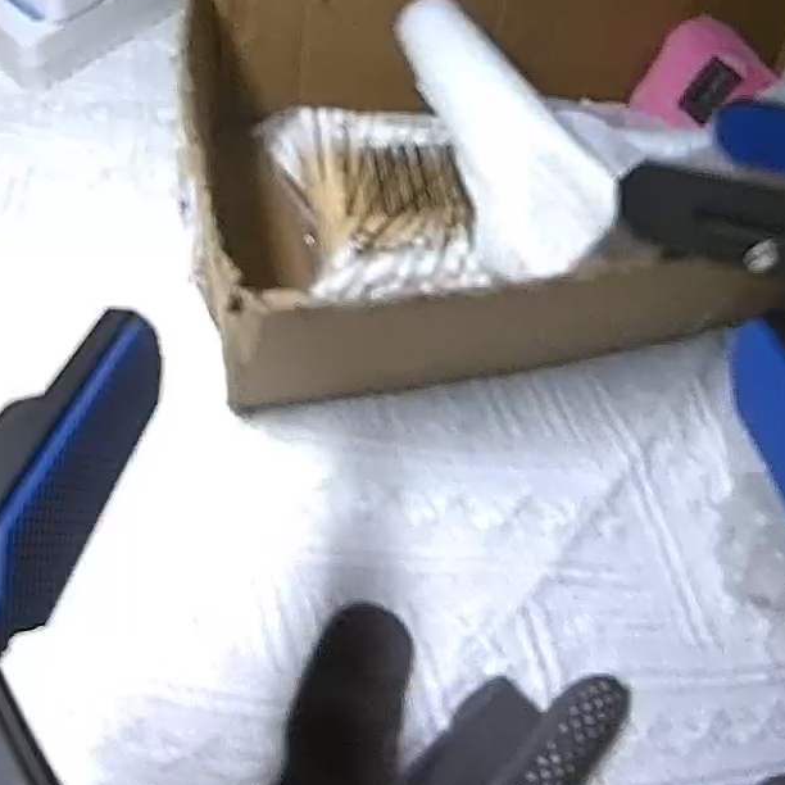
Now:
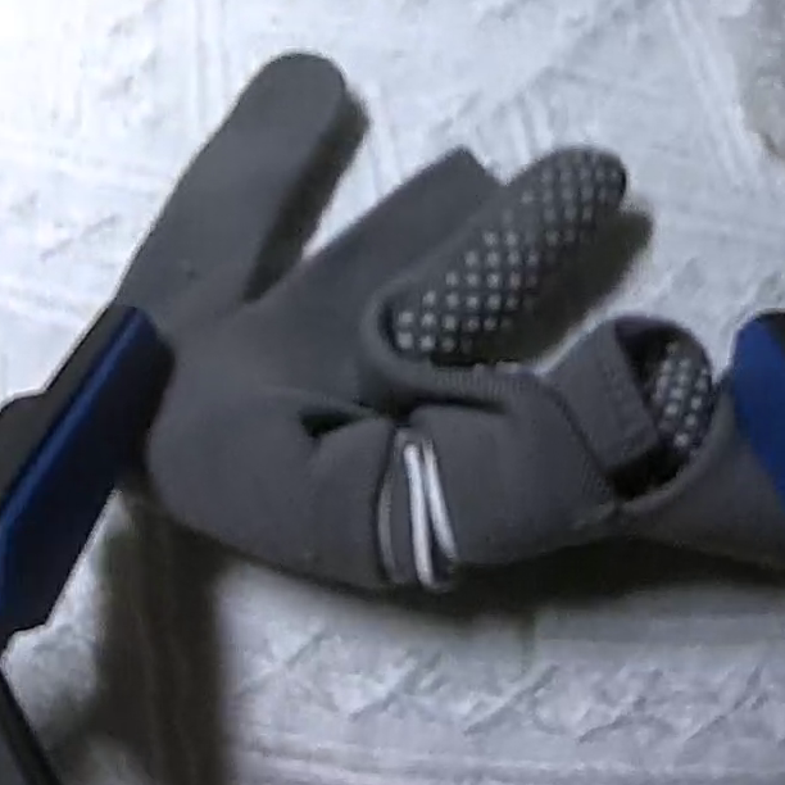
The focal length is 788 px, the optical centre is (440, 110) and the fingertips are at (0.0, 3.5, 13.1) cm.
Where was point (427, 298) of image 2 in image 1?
out of view
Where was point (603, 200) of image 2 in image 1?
[611, 717]
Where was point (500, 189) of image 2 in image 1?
[541, 718]
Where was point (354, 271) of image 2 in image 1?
[437, 777]
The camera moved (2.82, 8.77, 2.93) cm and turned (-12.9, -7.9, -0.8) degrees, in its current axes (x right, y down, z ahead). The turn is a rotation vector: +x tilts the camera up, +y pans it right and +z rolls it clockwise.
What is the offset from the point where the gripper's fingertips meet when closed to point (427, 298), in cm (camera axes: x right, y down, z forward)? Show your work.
In image 1: out of view, so can't triangulate
Depth by eye ≈ 11.5 cm
Right of the camera = (x − centre x) × depth ÷ focal length = (427 − 440) × 11.5 ÷ 788 = -0.2 cm
Down from the camera = (y − centre y) × depth ÷ focal length = (298 − 110) × 11.5 ÷ 788 = 2.7 cm
Offset = (right, down, depth) − fingertips = (-0.2, 2.7, 11.5) − (0.0, 3.5, 13.1) = (-0.2, -0.8, -1.6) cm
Is that point where the fingertips would close? maybe
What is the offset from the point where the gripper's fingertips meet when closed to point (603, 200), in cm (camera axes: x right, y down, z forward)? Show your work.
In image 1: (611, 717)
Lens distortion: too large to triangulate
Depth by eye ≈ 13.0 cm
Right of the camera = (x − centre x) × depth ÷ focal length = (603 − 440) × 13.0 ÷ 788 = 2.7 cm
Down from the camera = (y − centre y) × depth ÷ focal length = (200 − 110) × 13.0 ÷ 788 = 1.5 cm
Offset = (right, down, depth) − fingertips = (2.7, 1.5, 13.0) − (0.0, 3.5, 13.1) = (2.7, -2.0, -0.1) cm
Is that point where the fingertips would close? no
